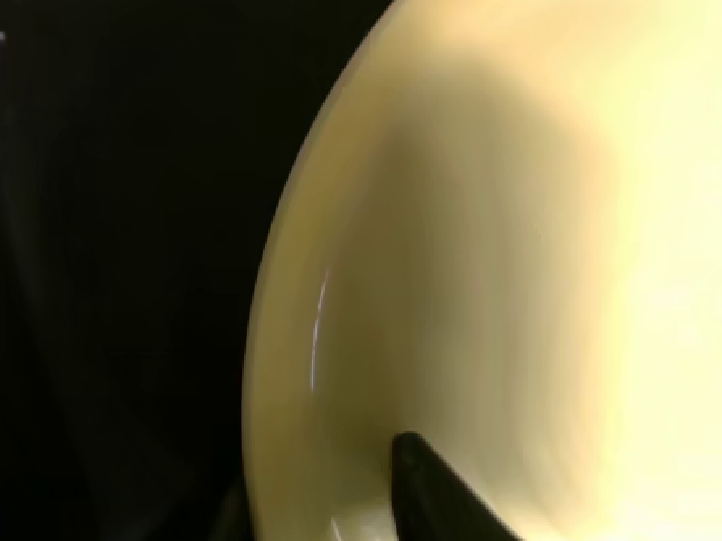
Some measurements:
The distance from the camera to the spot at pixel (286, 503) comes out to 8.6 cm.
From the viewpoint of this photo, the spot at pixel (341, 483) is 9.3 cm away.
The distance from the spot at pixel (465, 461) to the spot at pixel (451, 146) is 5.7 cm.
The real-world distance between the spot at pixel (286, 503) and the spot at pixel (469, 465) is approximately 3.5 cm.
The distance between the lens and the spot at pixel (465, 461) is 9.9 cm.
